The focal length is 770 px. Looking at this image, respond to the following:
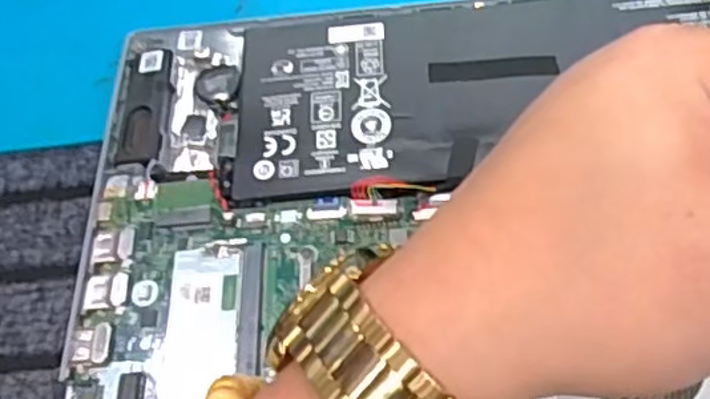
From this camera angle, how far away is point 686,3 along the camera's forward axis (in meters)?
0.32

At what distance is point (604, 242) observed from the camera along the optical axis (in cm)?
16.0

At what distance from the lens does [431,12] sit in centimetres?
33.6

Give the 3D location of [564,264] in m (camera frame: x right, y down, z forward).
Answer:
(0.044, 0.013, 0.162)

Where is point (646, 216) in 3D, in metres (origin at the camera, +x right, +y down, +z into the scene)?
(0.062, 0.003, 0.160)

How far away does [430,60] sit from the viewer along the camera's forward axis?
325 millimetres

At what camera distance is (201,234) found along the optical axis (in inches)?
12.26

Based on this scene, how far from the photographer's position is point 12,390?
0.31m

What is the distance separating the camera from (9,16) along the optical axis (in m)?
0.38

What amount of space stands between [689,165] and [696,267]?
0.073 feet

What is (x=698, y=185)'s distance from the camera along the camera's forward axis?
16.0cm

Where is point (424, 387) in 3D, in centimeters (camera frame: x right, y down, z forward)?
(1.6, 3.8, 16.9)

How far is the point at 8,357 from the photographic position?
0.32m
